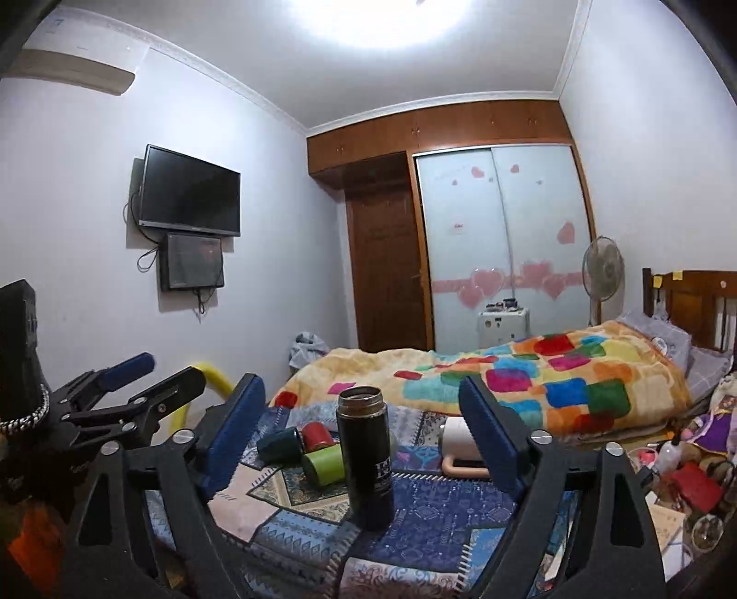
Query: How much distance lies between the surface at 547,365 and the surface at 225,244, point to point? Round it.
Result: Just about 6 ft.
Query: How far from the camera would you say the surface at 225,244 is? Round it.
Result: I'd say 5 ft.
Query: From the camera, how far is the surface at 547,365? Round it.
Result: 3 ft from the camera.
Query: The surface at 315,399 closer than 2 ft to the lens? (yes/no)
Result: no
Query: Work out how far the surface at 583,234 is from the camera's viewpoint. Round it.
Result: Around 6 ft.
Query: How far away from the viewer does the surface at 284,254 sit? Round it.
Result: About 7 ft.
